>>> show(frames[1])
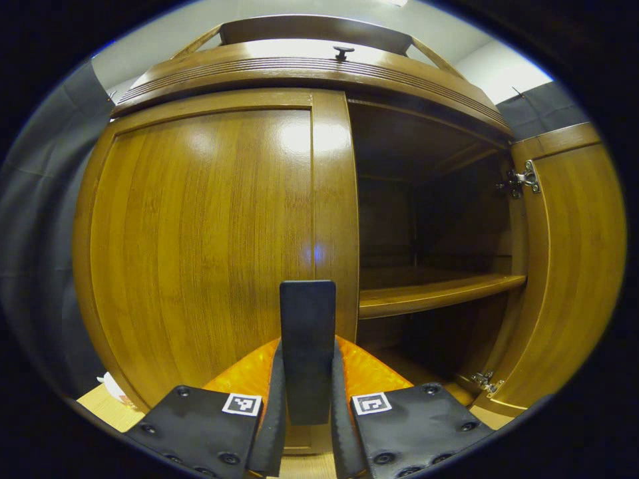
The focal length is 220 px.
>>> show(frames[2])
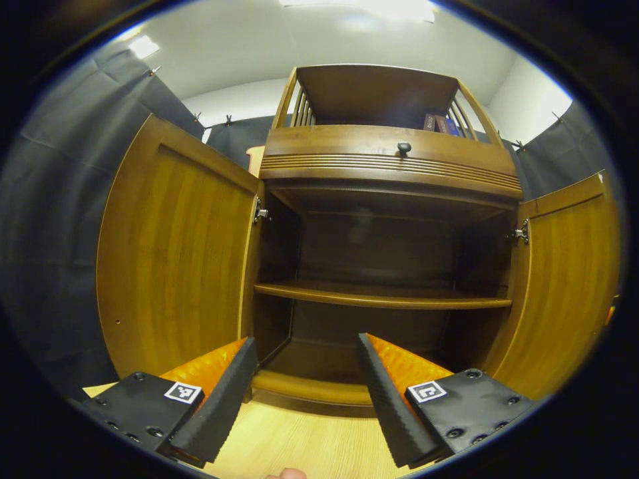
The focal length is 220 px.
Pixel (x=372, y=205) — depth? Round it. 54 cm.
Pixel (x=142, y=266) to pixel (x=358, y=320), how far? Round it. 67 cm.
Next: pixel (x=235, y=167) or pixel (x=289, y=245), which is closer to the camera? Pixel (x=235, y=167).
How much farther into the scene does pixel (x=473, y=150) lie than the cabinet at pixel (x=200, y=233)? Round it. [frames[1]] 10 cm.
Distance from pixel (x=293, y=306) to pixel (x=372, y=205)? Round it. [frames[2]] 47 cm.
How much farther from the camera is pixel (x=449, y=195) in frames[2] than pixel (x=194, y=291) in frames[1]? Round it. 21 cm.
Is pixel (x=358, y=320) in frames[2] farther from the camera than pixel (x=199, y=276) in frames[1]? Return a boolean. True
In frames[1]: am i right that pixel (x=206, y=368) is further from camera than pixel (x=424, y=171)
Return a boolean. False
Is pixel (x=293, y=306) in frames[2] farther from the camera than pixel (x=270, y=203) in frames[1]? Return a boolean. True
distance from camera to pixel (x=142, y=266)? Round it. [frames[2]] 18 cm.
